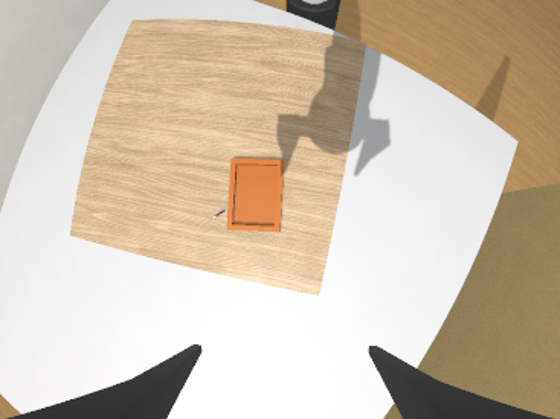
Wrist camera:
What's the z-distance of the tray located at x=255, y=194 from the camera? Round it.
About 43 centimetres.
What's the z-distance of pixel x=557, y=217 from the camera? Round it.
About 42 centimetres.
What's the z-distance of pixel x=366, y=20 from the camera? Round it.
About 142 centimetres.
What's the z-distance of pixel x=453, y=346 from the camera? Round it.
About 55 centimetres.
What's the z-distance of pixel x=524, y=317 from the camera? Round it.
About 40 centimetres.
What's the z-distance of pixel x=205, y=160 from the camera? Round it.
About 44 centimetres.
